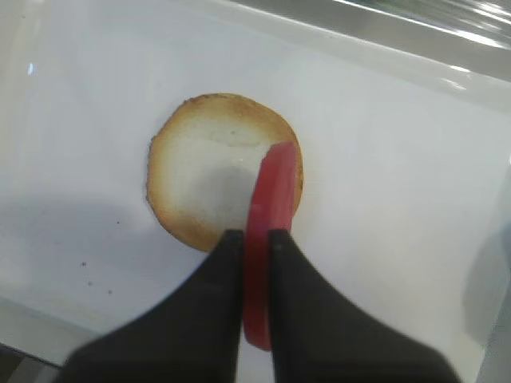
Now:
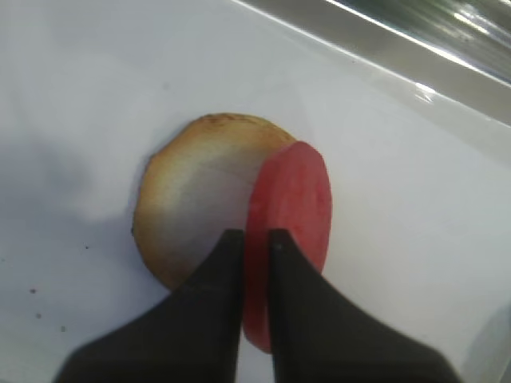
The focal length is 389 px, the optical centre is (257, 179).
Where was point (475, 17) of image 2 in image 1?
out of view
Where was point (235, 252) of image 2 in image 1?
on the gripper
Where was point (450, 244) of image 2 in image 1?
[437, 181]
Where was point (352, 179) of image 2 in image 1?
[343, 135]
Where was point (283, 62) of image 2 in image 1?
[275, 46]
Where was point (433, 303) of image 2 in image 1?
[428, 234]
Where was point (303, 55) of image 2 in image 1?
[290, 38]
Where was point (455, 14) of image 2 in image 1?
out of view
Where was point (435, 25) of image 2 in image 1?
out of view
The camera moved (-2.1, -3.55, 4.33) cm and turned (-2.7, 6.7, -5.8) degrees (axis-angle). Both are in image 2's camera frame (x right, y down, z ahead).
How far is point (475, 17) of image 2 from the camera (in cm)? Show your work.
Match in image 1: out of view, so can't triangulate
Estimated depth: about 18.5 cm
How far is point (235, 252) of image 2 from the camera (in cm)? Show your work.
Match in image 1: it moves with the camera, so can't triangulate
Estimated depth: about 10.0 cm
